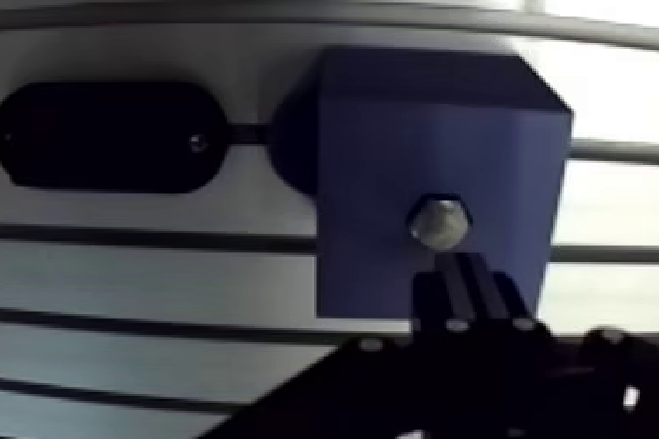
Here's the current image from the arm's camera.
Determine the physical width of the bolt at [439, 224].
about 18 mm

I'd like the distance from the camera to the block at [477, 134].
about 189 mm

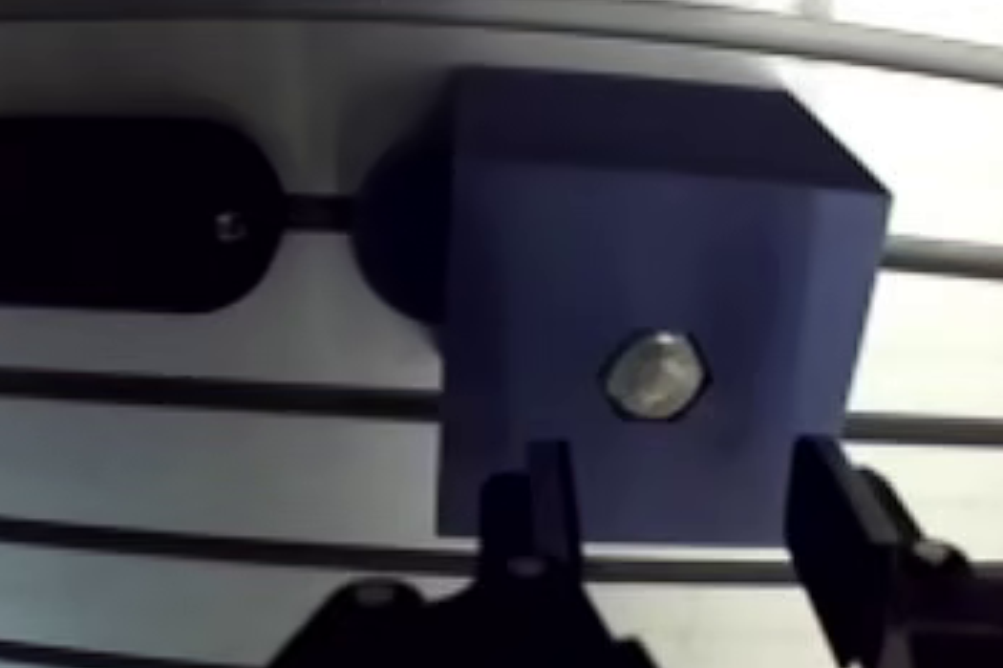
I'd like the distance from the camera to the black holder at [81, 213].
about 237 mm

